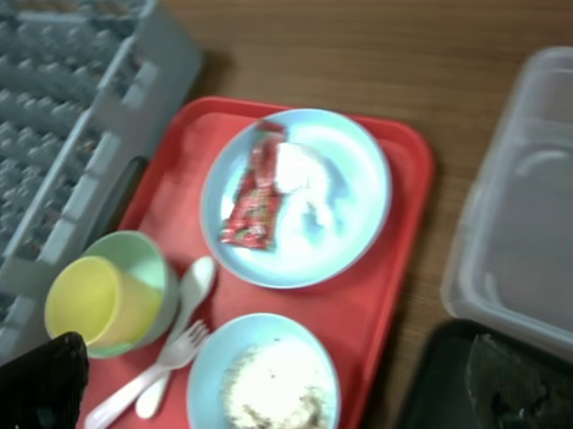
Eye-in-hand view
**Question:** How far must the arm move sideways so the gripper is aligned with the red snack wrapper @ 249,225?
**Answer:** Should be 2.9cm left.

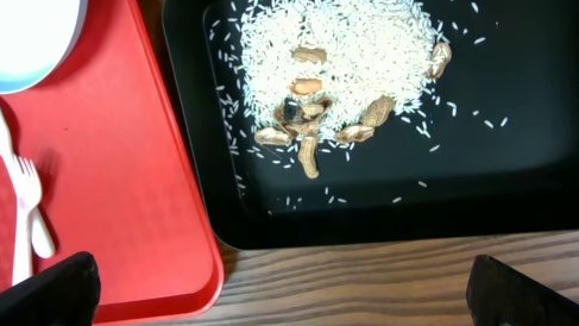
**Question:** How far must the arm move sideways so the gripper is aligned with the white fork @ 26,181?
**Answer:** Should be 23.3cm left.

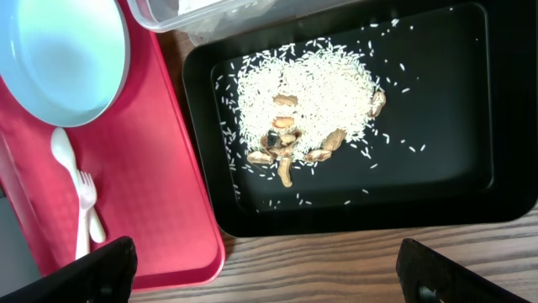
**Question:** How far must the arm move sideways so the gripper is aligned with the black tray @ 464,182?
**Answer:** Should be 18.0cm right.

